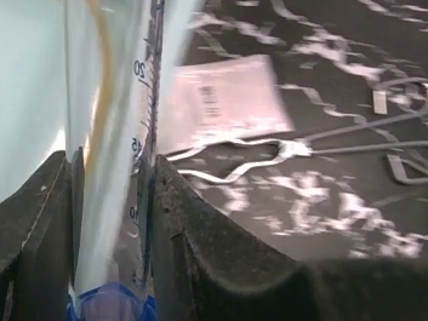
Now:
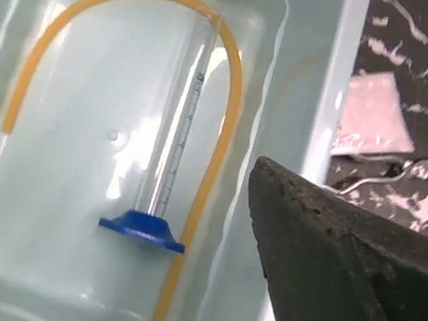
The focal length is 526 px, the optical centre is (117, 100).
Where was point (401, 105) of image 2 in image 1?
[275, 85]
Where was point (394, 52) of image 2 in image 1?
[265, 33]
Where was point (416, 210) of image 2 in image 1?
[301, 188]
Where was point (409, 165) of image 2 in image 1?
[288, 144]
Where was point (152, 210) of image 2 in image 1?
hidden
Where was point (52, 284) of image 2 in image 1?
out of view
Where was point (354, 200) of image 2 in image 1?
[239, 187]
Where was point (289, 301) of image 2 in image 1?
on the gripper
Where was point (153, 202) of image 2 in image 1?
hidden
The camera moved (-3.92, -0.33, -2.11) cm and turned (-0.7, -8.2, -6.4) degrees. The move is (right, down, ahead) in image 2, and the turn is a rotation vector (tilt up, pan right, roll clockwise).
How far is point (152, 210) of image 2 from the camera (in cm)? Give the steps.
Match in image 1: hidden, so can't triangulate
Depth ≈ 36.7 cm
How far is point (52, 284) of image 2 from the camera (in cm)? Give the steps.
Match in image 1: out of view, so can't triangulate
Depth ≈ 35.9 cm
